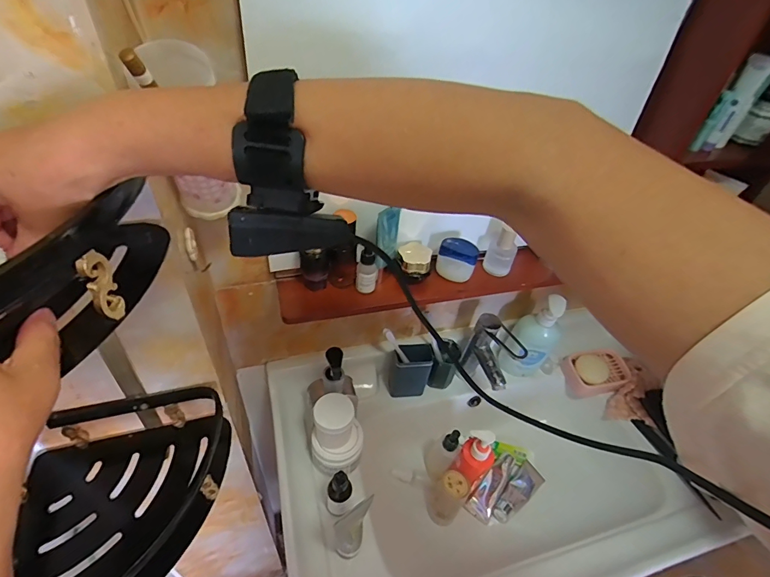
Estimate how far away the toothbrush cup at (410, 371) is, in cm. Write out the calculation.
Edges: (409, 344), (409, 396)
True span ≈ 10.4 cm
Span in pixels = 396 - 344 = 52 px
Focal length ≈ 400 px
Distance from the camera = focal length × true span / span in pixels = 400 × 10.4 / 52 = 80.0 cm
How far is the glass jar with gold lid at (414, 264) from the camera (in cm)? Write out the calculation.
Edges: (414, 240), (414, 283)
True span ≈ 6.6 cm
Span in pixels = 283 - 240 = 43 px
Distance from the camera = focal length × true span / span in pixels = 400 × 6.6 / 43 = 61.4 cm
